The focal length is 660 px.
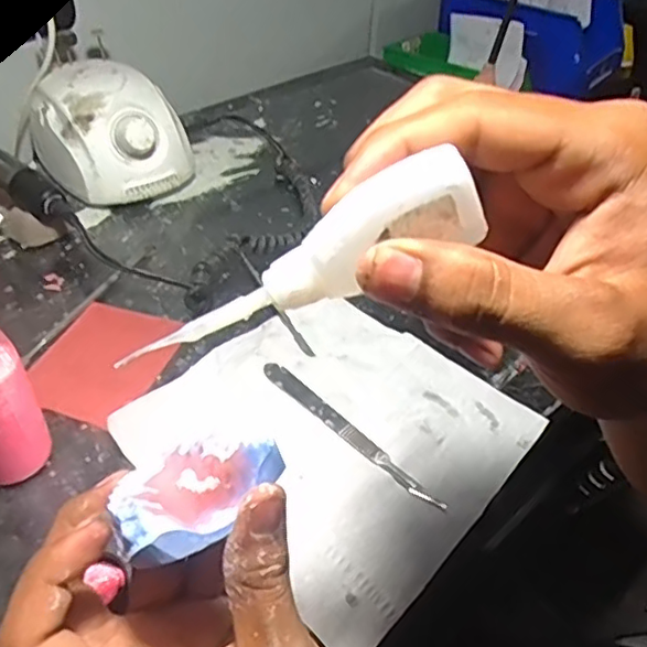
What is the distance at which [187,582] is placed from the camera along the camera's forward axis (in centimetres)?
26.4

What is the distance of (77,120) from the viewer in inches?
20.42

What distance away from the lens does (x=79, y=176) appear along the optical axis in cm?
53.0

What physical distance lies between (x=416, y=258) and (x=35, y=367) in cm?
30.7

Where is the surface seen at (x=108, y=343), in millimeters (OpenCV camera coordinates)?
(-138, 13, 425)

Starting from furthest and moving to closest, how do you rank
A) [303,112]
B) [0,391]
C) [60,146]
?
1. [303,112]
2. [60,146]
3. [0,391]

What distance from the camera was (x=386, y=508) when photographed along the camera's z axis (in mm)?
345

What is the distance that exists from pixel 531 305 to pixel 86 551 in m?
0.163

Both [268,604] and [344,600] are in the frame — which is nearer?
[268,604]

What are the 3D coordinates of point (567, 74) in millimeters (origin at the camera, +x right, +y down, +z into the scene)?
(291, -298, 790)

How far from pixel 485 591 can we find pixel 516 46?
0.613m

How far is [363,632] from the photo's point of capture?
307 millimetres

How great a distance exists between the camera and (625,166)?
0.179 m

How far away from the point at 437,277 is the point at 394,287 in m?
0.012

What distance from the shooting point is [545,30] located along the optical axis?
781 millimetres

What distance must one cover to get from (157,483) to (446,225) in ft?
0.490

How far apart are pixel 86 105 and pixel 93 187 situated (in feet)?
0.213

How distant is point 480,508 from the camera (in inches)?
13.66

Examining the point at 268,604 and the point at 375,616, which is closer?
the point at 268,604

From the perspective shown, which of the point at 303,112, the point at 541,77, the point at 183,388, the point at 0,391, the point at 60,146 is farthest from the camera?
the point at 541,77

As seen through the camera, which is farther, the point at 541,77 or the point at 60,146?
the point at 541,77

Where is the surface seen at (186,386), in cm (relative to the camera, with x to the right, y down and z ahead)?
(-8.0, 3.7, 38.5)

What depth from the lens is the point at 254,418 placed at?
386mm
